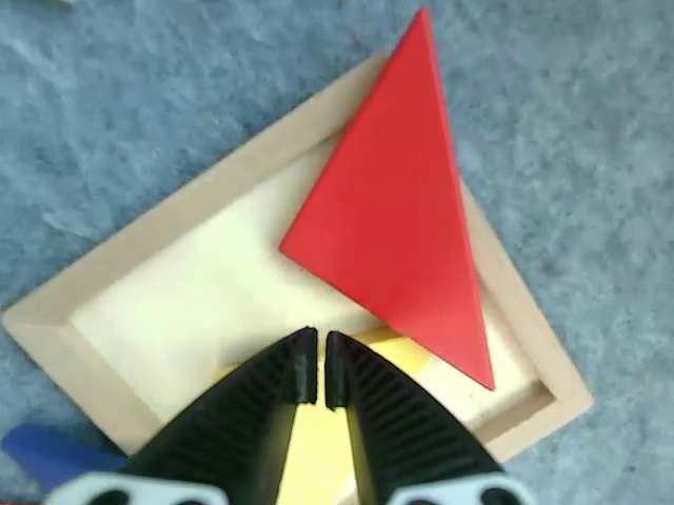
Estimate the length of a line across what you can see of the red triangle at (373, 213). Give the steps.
Real span ~ 4.3 cm
Opposite edges: (291, 228), (460, 198)
Span in pixels = sqrt((460 - 291)**2 + (228 - 198)**2) = 172 px
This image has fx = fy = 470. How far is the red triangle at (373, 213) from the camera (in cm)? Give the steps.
Distance = focal length * real span / span in pixels = 470 * 4.3 / 172 = 11.8 cm
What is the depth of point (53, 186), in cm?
12.4
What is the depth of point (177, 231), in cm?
12.2
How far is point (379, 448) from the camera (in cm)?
8.4
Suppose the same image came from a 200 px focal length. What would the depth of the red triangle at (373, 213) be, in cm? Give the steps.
Distance = focal length * real span / span in pixels = 200 * 4.3 / 172 = 5.0 cm
